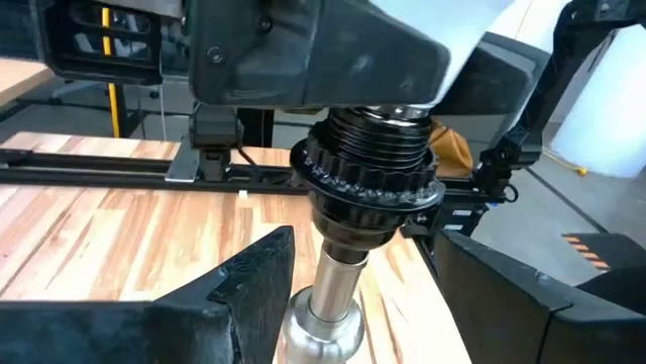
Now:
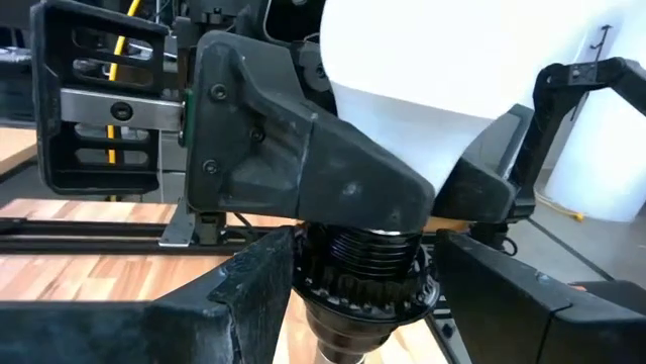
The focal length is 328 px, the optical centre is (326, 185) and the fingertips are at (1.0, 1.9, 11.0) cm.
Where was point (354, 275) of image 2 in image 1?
[361, 164]
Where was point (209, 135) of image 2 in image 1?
[214, 18]
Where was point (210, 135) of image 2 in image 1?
[215, 18]
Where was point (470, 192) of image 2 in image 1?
[486, 84]
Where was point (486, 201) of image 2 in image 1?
[501, 92]
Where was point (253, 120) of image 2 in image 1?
[260, 5]
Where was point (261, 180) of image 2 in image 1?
[268, 69]
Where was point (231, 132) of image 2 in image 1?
[237, 15]
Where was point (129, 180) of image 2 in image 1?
[131, 71]
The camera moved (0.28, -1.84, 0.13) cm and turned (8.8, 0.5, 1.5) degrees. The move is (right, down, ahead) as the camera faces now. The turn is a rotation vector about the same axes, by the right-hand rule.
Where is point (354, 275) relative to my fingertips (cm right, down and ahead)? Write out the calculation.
Match in image 1: (361, 164)
Lens distortion: small
Corrected for the turn = (361, 164) rotated by (-8.8, -0.5, -1.5) degrees = (358, 214)
Shift in y = 214 − 275 = -61 px
Pixels from centre = 214 − 185 = 29 px
Depth = (focal length × move down − pixels from centre × move ahead) ÷ shift = (328 × (-1.84) − 29 × 0.13) ÷ (-61) = (-603.52 − 3.77) ÷ (-61) = -607.29 ÷ (-61) = 10.0 cm
Right of the camera = (x − centre x) × depth ÷ focal length = (354 − 326) × 10.0 ÷ 328 = 0.9 cm
Down from the camera = (y − centre y) × depth ÷ focal length = (275 − 185) × 10.0 ÷ 328 = 2.7 cm
From the fingertips = (right, down, depth) − fingertips = (0.9, 2.7, 10.0) − (1.0, 1.9, 11.0) = (-0.1, 0.8, -1.0) cm
Between the fingers? yes
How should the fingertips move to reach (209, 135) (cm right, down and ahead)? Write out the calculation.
Match in image 1: (214, 18)
Lens distortion: small
Corrected for the turn = (214, 18) rotated by (-8.8, -0.5, -1.5) degrees = (214, 80)
Shift in y = 80 − 135 = -55 px
Pixels from centre = 80 − 185 = -105 px
Depth = (focal length × move down − pixels from centre × move ahead) ÷ shift = (328 × (-1.84) − (-105) × 0.13) ÷ (-55) = (-603.52 − (-13.65)) ÷ (-55) = -589.87 ÷ (-55) = 10.7 cm
Right of the camera = (x − centre x) × depth ÷ focal length = (209 − 326) × 10.7 ÷ 328 = -3.8 cm
Down from the camera = (y − centre y) × depth ÷ focal length = (135 − 185) × 10.7 ÷ 328 = -1.6 cm
From the fingertips = (right, down, depth) − fingertips = (-3.8, -1.6, 10.7) − (1.0, 1.9, 11.0) = (-4.8, -3.5, -0.3) cm
Between the fingers? no
